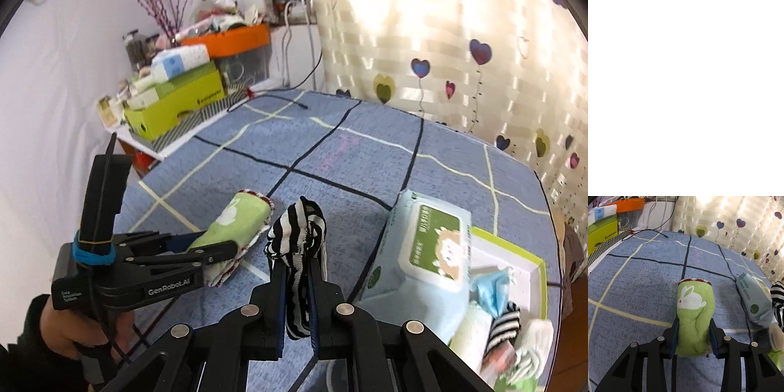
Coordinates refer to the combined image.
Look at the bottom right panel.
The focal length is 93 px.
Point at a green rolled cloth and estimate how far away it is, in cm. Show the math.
Position in the image: (695, 312)
Edge pixels: (678, 317), (711, 318)
Size in pixels = sqrt((711 - 678)^2 + (318 - 317)^2) = 33 px
True size ≈ 4.2 cm
Depth = focal length * true size / size in pixels = 93 * 4.2 / 33 = 11.8 cm
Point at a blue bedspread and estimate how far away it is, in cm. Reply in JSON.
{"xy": [636, 289], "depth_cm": 15.6}
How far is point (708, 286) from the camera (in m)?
0.139
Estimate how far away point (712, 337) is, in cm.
8.8
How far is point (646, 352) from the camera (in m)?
0.062
